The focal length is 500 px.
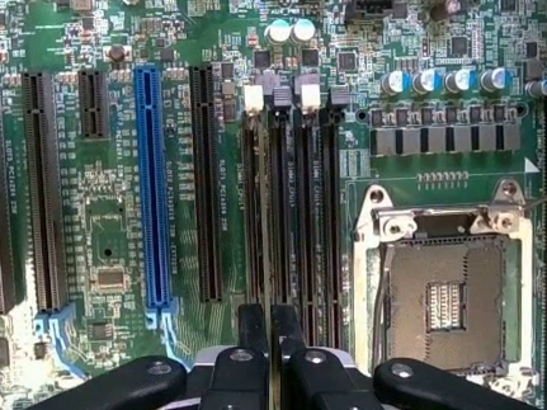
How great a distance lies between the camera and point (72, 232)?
0.191m

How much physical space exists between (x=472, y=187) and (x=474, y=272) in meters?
0.035

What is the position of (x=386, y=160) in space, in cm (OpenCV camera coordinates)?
(4.5, -1.8, 20.6)

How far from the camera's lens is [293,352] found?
124mm

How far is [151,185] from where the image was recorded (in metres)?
0.187

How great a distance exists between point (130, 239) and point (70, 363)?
0.051m

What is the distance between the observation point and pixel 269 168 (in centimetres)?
19.6

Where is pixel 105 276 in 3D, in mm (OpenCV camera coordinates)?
(-66, 28, 194)

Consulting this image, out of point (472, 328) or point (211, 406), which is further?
point (472, 328)

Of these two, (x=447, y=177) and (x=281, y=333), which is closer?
(x=281, y=333)

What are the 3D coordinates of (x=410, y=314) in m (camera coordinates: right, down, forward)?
(0.056, 0.045, 0.213)

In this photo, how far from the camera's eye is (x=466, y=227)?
21.3 cm

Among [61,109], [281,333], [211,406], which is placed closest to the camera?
[211,406]

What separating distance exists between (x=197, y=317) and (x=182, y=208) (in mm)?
45

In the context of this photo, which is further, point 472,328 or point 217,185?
point 472,328

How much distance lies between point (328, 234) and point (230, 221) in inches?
1.53

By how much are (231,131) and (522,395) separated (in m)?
0.165

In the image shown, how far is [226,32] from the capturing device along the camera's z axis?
0.625 ft

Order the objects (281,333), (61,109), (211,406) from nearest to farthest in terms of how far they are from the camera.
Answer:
(211,406), (281,333), (61,109)

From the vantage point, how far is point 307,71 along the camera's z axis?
7.75 inches

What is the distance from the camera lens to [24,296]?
18.9 cm

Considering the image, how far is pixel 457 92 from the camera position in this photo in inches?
8.15

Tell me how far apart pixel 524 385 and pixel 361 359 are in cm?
7.3
